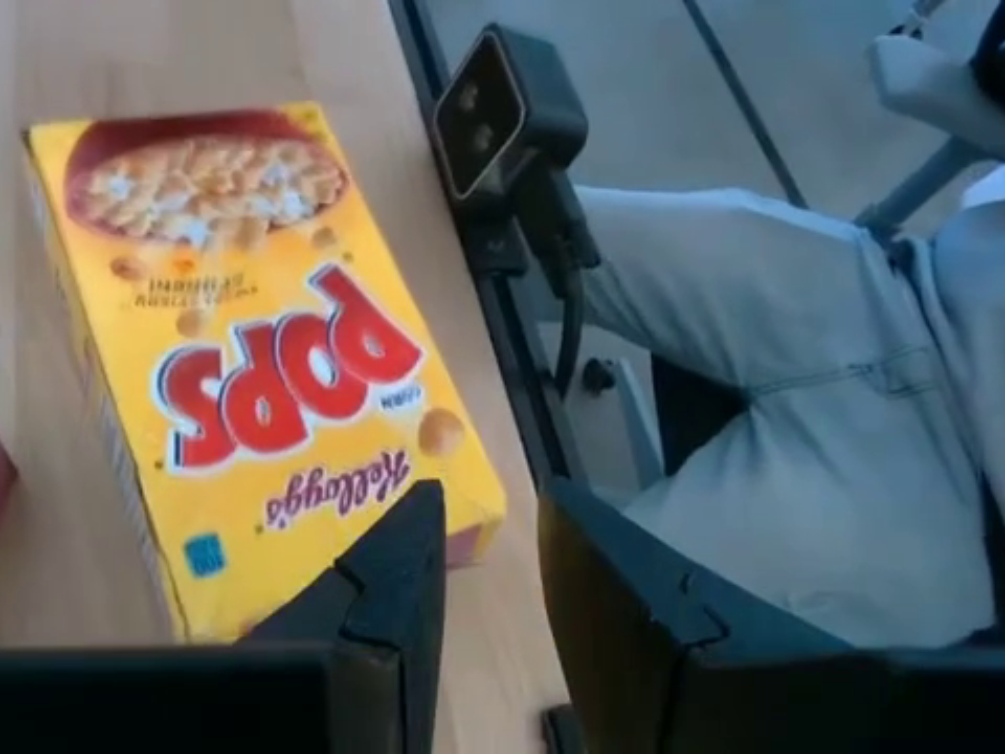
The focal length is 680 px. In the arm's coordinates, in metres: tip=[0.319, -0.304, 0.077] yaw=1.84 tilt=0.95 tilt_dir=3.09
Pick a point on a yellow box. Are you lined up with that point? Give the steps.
Yellow box: pixel (266, 380)
Spot straight below the gripper: (343, 600)
Error right in the image ~ -0.032 m
Error up in the image ~ 0.034 m
Image right, in the arm's axes = (cos(yaw), sin(yaw)) = (cos(1.84), sin(1.84)) = (-0.266, 0.964)
Image up, in the arm's axes = (-sin(yaw), cos(yaw)) = (-0.964, -0.266)
Move = error right * image right + error up * image up = -0.032 * (-0.266, 0.964) + 0.034 * (-0.964, -0.266) = (-0.024, -0.040) m
New position = tip + move = (0.319, -0.304) + (-0.024, -0.040) = (0.295, -0.344) m
Distance to move = sqrt((-0.024)**2 + (-0.040)**2) = 0.047 m
Lined up (within 0.02 m)? 0.047 >= 0.02, so no
